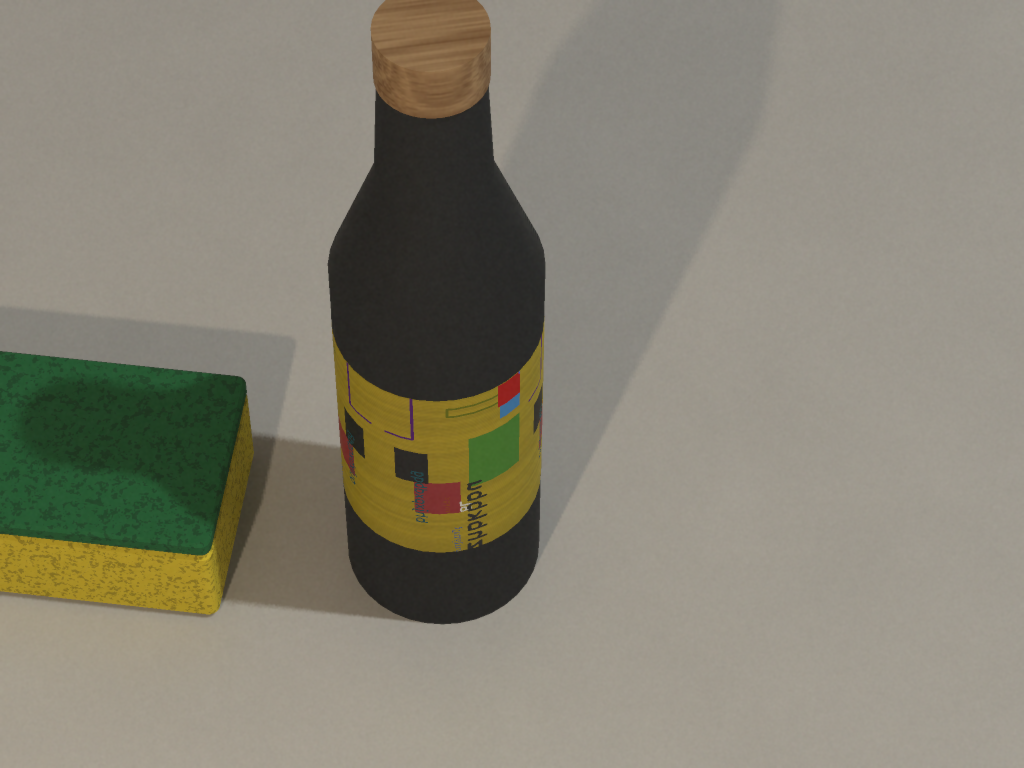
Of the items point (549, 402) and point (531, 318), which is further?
point (549, 402)

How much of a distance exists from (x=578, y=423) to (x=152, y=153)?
0.186 m

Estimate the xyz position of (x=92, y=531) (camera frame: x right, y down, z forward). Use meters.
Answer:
(-0.125, 0.044, 0.857)

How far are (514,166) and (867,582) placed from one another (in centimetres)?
20.3

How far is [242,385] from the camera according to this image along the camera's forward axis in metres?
0.890

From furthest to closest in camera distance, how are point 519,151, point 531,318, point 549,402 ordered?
point 519,151
point 549,402
point 531,318

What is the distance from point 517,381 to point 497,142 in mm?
218

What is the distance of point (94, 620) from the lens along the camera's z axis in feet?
2.904

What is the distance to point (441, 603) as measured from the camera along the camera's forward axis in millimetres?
875

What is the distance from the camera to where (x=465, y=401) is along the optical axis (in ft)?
2.607

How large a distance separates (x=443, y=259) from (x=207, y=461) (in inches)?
5.78

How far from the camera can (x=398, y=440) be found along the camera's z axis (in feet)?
2.661

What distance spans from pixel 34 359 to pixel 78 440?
3.5 centimetres

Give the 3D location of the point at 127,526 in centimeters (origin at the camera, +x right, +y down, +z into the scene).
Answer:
(-11.5, 4.2, 85.8)

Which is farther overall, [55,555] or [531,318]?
[55,555]

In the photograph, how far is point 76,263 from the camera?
970 mm

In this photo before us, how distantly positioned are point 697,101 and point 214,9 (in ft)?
0.586

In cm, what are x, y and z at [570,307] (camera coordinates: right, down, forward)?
(2.0, -2.6, 96.0)

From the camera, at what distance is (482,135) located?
73.9cm

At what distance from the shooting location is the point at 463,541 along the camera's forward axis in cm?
85.0

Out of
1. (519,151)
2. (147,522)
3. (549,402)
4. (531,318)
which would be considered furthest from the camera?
(519,151)

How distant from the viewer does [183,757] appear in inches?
33.72

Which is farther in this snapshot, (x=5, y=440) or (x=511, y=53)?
(x=511, y=53)
